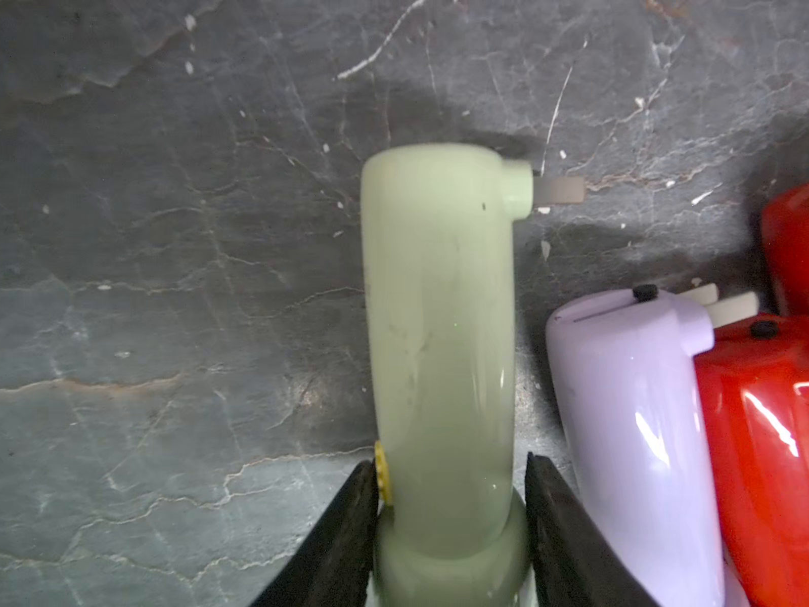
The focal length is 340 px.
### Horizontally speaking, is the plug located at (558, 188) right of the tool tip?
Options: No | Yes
Yes

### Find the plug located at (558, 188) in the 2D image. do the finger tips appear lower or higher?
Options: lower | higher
lower

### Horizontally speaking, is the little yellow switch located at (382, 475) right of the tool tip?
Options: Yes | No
No

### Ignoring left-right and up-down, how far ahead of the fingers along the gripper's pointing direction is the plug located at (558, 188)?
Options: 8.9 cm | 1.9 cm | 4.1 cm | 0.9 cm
4.1 cm

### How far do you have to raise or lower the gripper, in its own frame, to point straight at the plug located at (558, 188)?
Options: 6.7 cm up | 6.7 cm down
6.7 cm up

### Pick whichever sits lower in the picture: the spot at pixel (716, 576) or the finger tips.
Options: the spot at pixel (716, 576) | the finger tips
the spot at pixel (716, 576)

